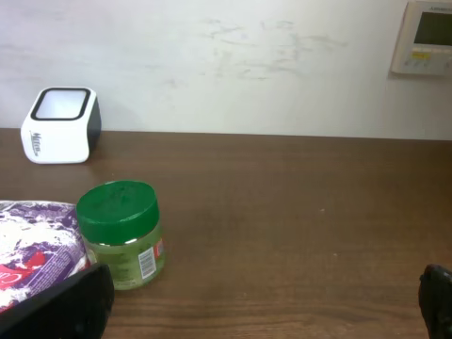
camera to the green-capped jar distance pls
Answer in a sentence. It's roughly 26.1 cm from the lens.
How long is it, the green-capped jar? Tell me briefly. close to 10.0 cm
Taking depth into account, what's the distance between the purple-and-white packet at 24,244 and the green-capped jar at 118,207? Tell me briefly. Roughly 7.6 cm.
